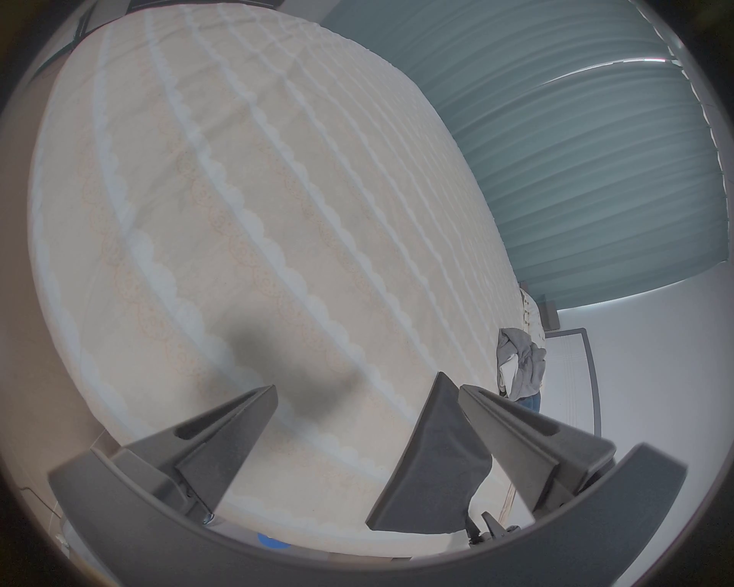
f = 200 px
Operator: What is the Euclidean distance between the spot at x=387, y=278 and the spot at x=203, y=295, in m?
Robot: 0.180
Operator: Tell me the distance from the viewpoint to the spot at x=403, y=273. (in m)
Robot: 0.254
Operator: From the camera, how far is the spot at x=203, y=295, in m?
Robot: 0.106
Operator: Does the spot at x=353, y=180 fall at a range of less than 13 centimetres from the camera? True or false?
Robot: false
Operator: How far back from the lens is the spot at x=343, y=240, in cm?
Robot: 19.8
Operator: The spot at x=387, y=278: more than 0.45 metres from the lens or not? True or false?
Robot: false
